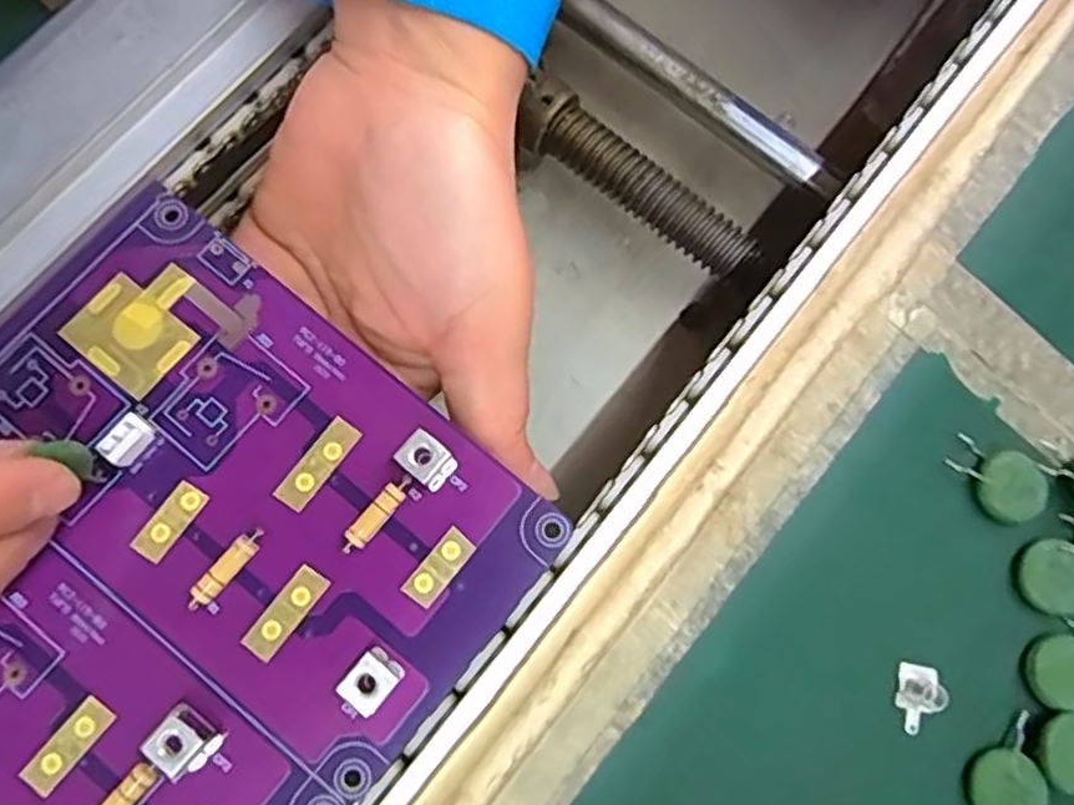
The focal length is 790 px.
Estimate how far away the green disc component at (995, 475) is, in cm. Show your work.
Edges: (947, 461), (1048, 498)
Real span: about 2.6 cm
Span in pixels = sqrt((1048 - 947)^2 + (498 - 461)^2) = 108 px
Depth = focal length * real span / span in pixels = 790 * 2.6 / 108 = 19.0 cm
